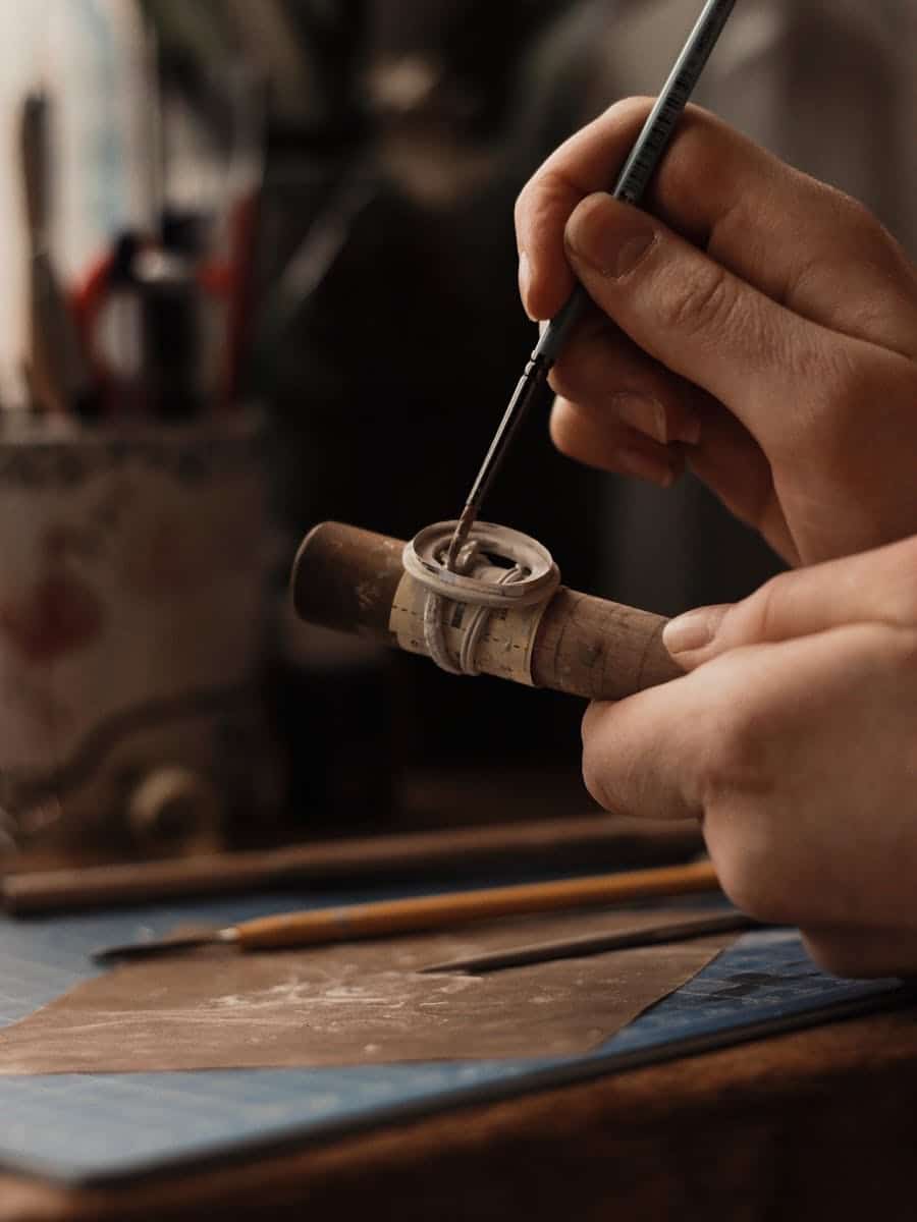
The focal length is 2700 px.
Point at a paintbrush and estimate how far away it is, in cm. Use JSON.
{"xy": [430, 910], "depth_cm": 59.6}
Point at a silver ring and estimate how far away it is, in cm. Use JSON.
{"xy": [493, 546], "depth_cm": 53.6}
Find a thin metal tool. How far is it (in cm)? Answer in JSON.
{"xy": [594, 943], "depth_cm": 56.2}
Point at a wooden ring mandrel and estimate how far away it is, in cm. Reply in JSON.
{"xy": [558, 643], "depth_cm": 52.4}
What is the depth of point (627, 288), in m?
0.519
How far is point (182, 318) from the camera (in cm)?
75.2
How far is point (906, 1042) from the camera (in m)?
0.487
